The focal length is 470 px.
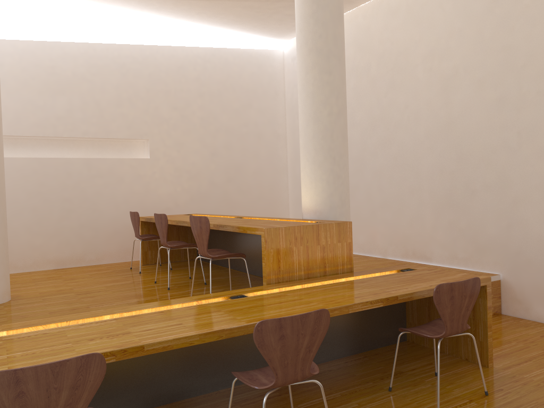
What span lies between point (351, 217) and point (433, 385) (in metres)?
3.50

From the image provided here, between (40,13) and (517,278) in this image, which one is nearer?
(517,278)

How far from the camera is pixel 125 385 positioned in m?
2.65

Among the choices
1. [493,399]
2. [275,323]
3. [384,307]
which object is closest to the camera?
[275,323]

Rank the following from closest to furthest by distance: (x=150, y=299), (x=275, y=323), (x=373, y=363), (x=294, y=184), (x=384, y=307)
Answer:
(x=275, y=323) < (x=373, y=363) < (x=384, y=307) < (x=150, y=299) < (x=294, y=184)

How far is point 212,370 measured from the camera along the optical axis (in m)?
2.91

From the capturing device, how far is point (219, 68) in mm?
6974

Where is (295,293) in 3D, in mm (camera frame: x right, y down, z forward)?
(143, 542, 2853)

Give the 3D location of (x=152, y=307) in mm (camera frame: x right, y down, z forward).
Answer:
(-665, 577, 2616)

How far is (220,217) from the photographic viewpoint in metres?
5.28

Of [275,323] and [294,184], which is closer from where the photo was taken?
[275,323]

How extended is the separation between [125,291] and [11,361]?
98.3 inches

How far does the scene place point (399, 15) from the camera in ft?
17.7

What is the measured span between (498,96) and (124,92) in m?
4.52

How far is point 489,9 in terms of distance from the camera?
14.5 ft

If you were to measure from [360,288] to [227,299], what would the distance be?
82 centimetres

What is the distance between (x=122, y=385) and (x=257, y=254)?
90.9 inches

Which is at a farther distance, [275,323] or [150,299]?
[150,299]

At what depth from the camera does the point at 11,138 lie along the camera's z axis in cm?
580

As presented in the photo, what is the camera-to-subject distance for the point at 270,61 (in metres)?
7.41

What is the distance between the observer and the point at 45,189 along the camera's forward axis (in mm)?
5795

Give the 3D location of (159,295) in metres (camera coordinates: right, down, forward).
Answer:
(-0.96, 0.79, 4.04)

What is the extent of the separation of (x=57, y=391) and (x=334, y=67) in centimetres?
327
